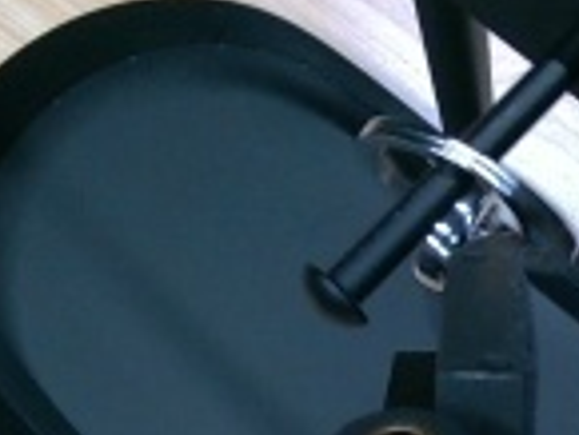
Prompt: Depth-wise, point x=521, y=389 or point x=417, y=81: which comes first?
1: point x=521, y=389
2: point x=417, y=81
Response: 1

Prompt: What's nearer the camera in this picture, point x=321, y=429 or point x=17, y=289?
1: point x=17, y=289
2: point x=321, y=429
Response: 2

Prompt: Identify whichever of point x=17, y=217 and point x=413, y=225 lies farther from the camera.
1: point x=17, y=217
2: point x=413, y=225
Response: 1

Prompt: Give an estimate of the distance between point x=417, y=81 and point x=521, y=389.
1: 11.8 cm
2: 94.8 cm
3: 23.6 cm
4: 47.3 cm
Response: 3

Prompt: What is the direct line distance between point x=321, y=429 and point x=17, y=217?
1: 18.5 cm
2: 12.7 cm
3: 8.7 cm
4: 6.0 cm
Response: 2

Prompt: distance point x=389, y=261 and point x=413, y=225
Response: 0.7 cm

